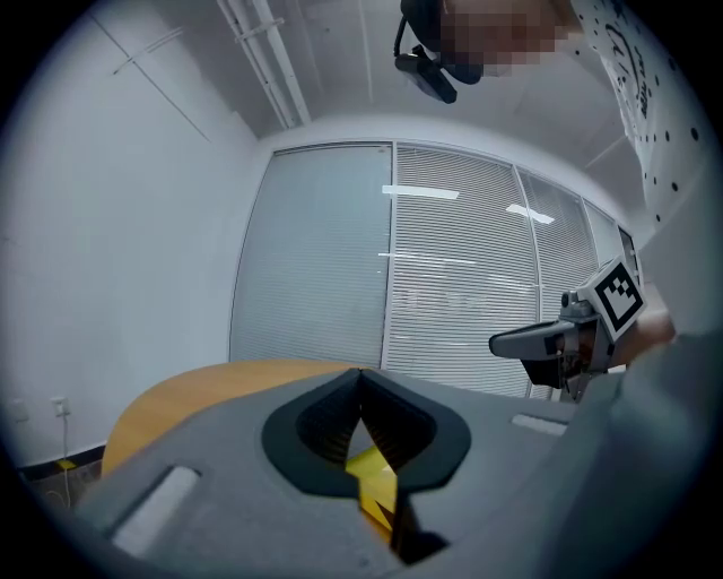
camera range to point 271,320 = 106.4 centimeters.
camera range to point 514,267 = 98.1 centimeters.
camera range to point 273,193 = 122.6 centimeters.
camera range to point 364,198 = 114.1 centimeters.
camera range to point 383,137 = 121.3 centimeters.
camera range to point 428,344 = 96.2 centimeters.
